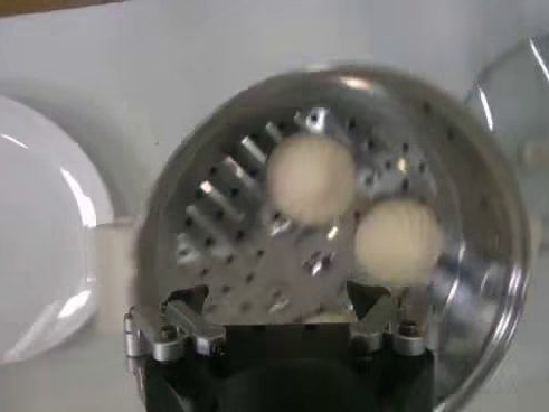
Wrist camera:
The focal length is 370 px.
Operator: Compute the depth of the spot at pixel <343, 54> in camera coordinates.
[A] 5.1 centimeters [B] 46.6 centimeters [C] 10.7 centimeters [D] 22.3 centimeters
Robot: B
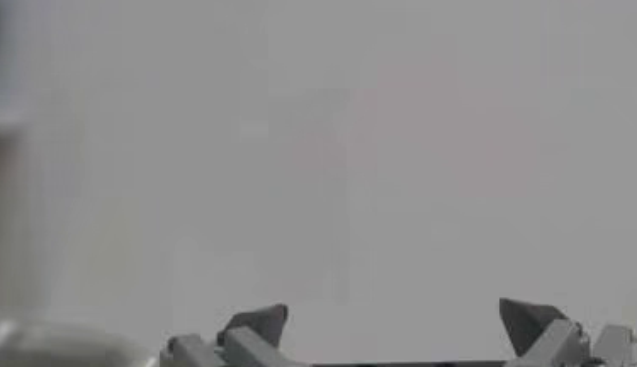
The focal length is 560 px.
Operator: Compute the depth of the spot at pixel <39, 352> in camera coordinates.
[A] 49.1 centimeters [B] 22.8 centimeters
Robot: A
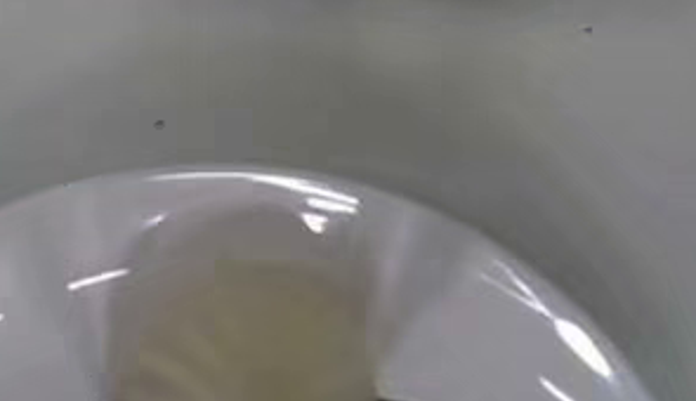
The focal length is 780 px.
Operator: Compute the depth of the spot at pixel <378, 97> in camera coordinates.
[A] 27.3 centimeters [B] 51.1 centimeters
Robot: A
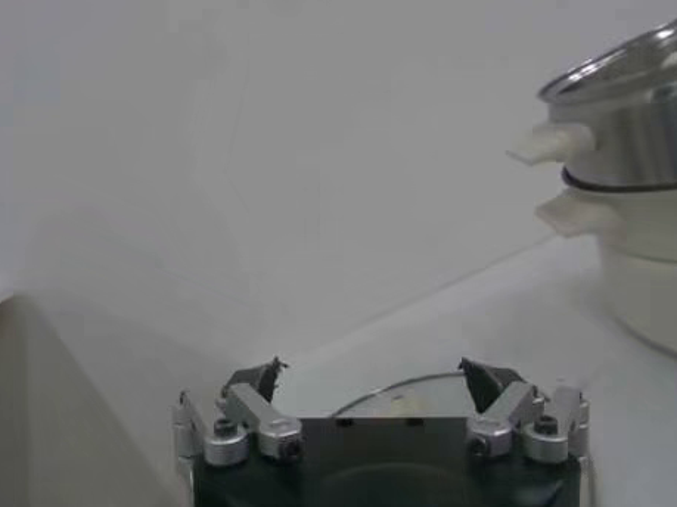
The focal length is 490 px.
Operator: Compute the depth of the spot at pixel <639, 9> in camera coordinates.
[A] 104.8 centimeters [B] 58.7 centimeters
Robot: B
